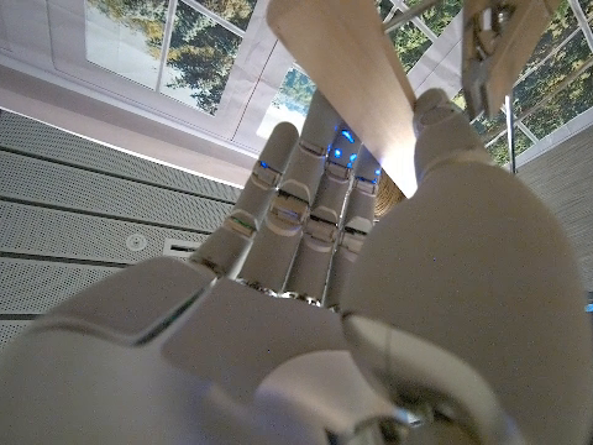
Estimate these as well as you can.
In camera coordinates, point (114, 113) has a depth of 70.9 cm.
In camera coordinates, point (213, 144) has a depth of 79.1 cm.
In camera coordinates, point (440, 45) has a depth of 56.2 cm.
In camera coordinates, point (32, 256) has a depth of 117.4 cm.
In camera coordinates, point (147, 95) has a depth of 66.4 cm.
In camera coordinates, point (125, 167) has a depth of 144.8 cm.
